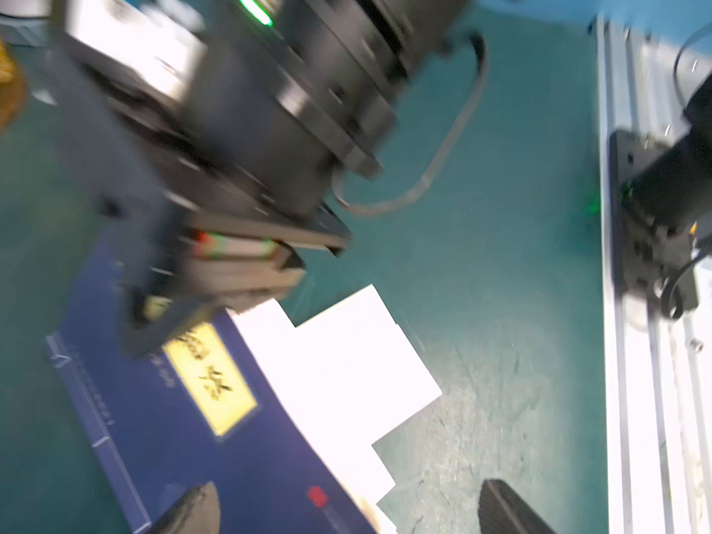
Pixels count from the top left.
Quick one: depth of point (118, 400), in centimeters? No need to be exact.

about 17 cm

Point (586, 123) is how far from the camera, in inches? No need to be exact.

about 14 in

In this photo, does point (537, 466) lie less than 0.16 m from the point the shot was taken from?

nope

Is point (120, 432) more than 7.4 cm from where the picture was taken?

yep

